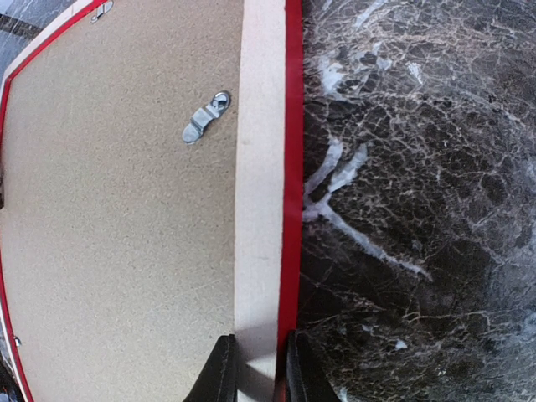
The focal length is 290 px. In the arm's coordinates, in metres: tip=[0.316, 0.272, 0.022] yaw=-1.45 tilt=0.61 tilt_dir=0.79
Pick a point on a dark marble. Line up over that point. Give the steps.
Dark marble: at (417, 292)
Going straight down, the gripper lands at: (261, 346)
Error right in the image ≈ 0.052 m
Error up in the image ≈ 0.021 m
Image right, in the arm's axes = (cos(yaw), sin(yaw)) = (cos(-1.45), sin(-1.45)) = (0.121, -0.993)
Image up, in the arm's axes = (-sin(yaw), cos(yaw)) = (0.993, 0.121)
Move = error right * image right + error up * image up = 0.052 * (0.121, -0.993) + 0.021 * (0.993, 0.121) = (0.027, -0.049) m
Target = tip + move = (0.316, 0.272) + (0.027, -0.049) = (0.343, 0.223) m
Distance to move = sqrt(0.027^2 + (-0.049)^2) = 0.056 m
Lined up to begin with (within 0.02 m)? 0.056 >= 0.02, so no
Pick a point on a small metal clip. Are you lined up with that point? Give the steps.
Small metal clip: at (220, 102)
Going straight down, the gripper lands at: (261, 346)
Error right in the image ≈ -0.017 m
Error up in the image ≈ 0.090 m
Image right, in the arm's axes = (cos(yaw), sin(yaw)) = (cos(-1.45), sin(-1.45)) = (0.121, -0.993)
Image up, in the arm's axes = (-sin(yaw), cos(yaw)) = (0.993, 0.121)
Move = error right * image right + error up * image up = -0.017 * (0.121, -0.993) + 0.090 * (0.993, 0.121) = (0.087, 0.028) m
Target = tip + move = (0.316, 0.272) + (0.087, 0.028) = (0.403, 0.300) m
Distance to move = sqrt(0.087^2 + 0.028^2) = 0.091 m
Lined up (within 0.02 m)? 0.091 >= 0.02, so no
